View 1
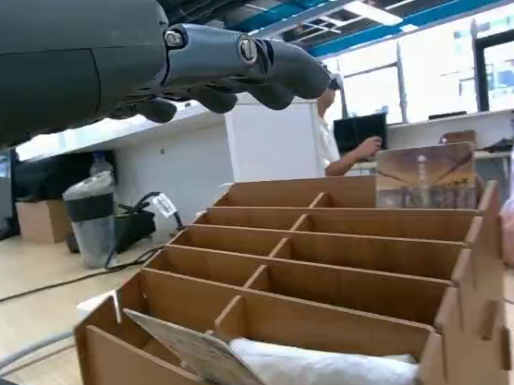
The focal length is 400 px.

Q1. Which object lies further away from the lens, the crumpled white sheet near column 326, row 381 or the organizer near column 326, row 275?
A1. organizer

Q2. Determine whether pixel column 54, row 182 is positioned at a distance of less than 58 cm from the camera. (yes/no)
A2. No.

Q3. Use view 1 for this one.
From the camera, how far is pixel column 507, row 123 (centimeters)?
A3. 259

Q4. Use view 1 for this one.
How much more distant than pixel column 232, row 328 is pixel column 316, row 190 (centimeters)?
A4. 8

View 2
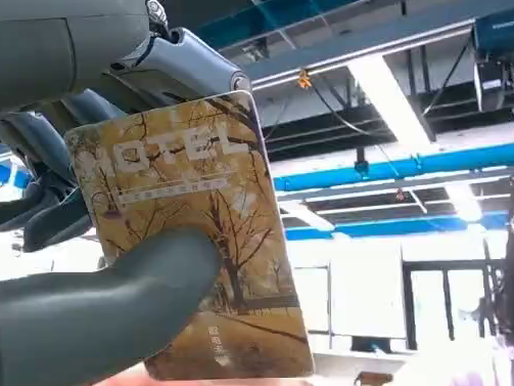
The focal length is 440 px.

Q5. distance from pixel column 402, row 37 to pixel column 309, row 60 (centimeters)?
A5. 52

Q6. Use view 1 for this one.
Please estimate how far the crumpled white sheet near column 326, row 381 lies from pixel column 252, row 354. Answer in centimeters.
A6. 4

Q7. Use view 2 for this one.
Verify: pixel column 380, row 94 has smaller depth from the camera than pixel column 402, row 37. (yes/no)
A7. No.

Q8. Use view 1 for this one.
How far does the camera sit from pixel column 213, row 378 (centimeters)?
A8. 16

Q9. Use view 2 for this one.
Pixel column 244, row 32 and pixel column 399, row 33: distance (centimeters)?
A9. 91

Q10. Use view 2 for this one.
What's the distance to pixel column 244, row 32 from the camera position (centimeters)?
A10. 271

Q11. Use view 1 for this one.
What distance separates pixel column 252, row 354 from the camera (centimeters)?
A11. 18

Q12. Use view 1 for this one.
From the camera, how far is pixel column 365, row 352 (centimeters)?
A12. 17

